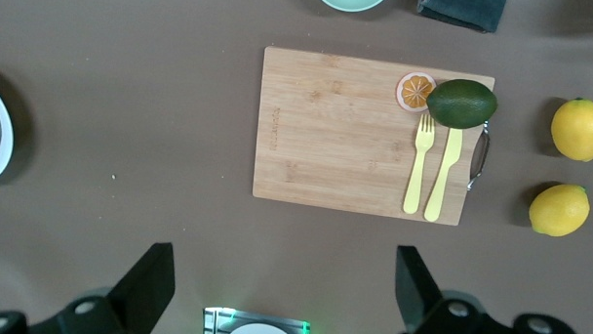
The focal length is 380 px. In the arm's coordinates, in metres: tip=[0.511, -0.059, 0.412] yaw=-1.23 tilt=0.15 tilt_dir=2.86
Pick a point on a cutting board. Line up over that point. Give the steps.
Cutting board: at (331, 130)
Going straight down, the gripper lands at: (326, 93)
Error right in the image ≈ 0.007 m
Error up in the image ≈ -0.055 m
Image right, in the arm's axes = (cos(yaw), sin(yaw)) = (cos(-1.23), sin(-1.23)) = (0.334, -0.942)
Image up, in the arm's axes = (-sin(yaw), cos(yaw)) = (0.942, 0.334)
Move = error right · image right + error up · image up = 0.007 · (0.334, -0.942) + (-0.055) · (0.942, 0.334) = (-0.049, -0.025) m
Target = tip + move = (0.511, -0.059) + (-0.049, -0.025) = (0.462, -0.084) m
Distance to move = √((-0.049)² + (-0.025)²) = 0.055 m
Lined up already (within 0.02 m)? 0.055 ≥ 0.02, so no
